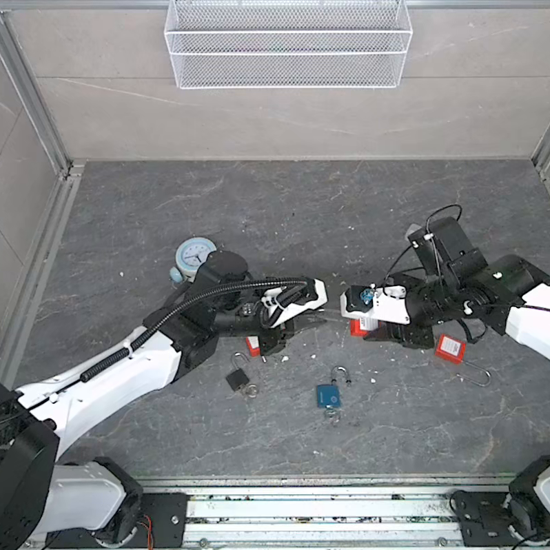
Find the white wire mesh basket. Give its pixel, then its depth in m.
(240, 40), 0.919 m
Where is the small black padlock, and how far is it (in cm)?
(238, 378), 89.3 cm
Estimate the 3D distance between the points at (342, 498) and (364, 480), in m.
0.049
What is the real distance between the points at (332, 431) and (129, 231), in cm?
58.6
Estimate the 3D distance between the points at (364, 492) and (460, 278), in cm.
40.7
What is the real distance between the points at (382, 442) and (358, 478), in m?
0.067
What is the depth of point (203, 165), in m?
1.233
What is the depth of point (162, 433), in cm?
83.6
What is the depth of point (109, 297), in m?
0.999
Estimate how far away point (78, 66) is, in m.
1.064
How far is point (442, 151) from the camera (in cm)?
126.1
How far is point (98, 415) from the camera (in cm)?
50.3
